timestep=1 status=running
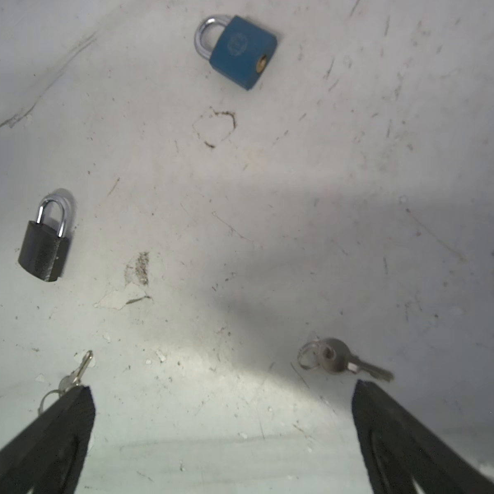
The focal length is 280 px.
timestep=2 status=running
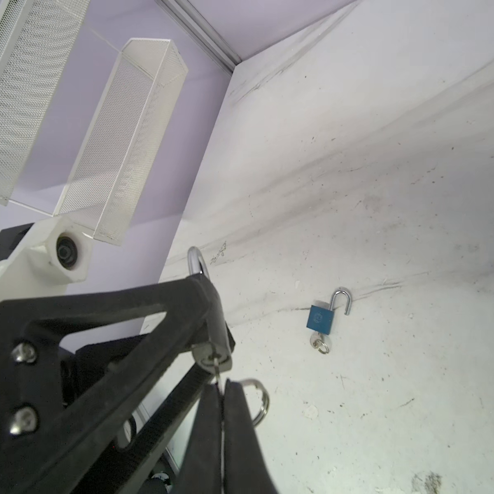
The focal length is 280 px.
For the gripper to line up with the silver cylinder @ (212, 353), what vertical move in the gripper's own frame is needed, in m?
0.005 m up.

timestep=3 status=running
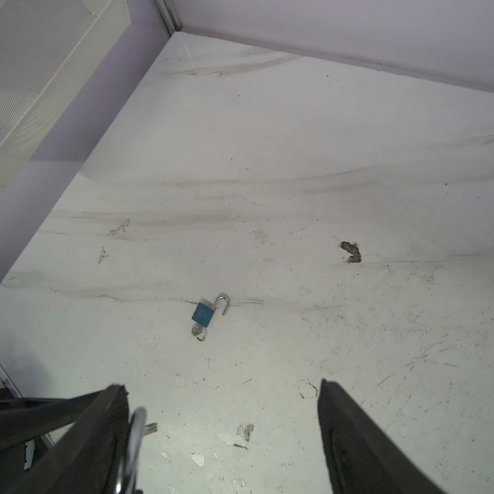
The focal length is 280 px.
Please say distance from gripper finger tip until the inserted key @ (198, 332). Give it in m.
0.303 m.

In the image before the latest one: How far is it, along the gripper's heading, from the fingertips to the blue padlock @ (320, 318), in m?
0.169 m.

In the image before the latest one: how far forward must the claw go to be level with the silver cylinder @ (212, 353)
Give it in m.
0.013 m.

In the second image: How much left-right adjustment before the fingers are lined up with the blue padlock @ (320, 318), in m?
0.112 m to the right.

